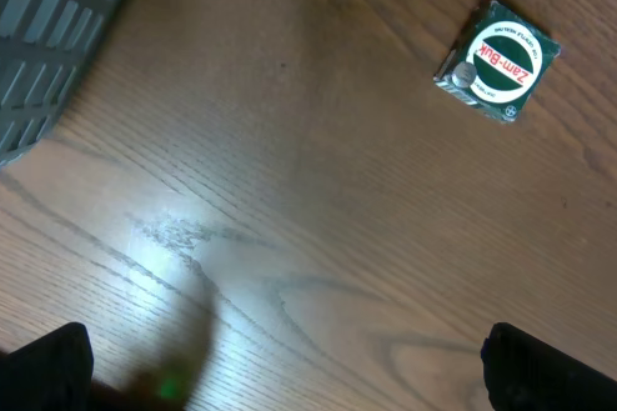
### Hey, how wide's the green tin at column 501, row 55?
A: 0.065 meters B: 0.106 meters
A

